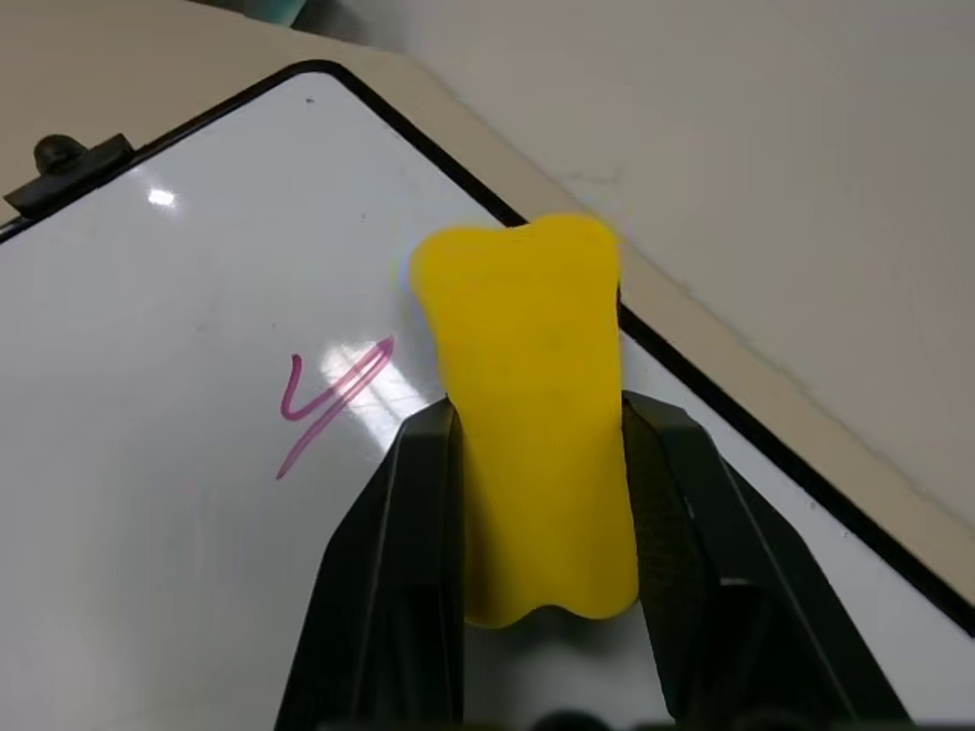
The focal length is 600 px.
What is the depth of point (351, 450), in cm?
12.5
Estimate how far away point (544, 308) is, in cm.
9.9
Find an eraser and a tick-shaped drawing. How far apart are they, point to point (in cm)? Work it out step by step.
Eraser: pixel (533, 427), depth ≈ 9.3 cm
Tick-shaped drawing: pixel (331, 395), depth ≈ 13.0 cm
Gap across the image ≈ 4.0 cm
Depth gap = 13.0 - 9.3 = 3.7 cm
Total distance = √(gap across the image² + depth gap²) = √(4.0² + 3.7²) = 5.4 cm
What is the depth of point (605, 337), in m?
0.097
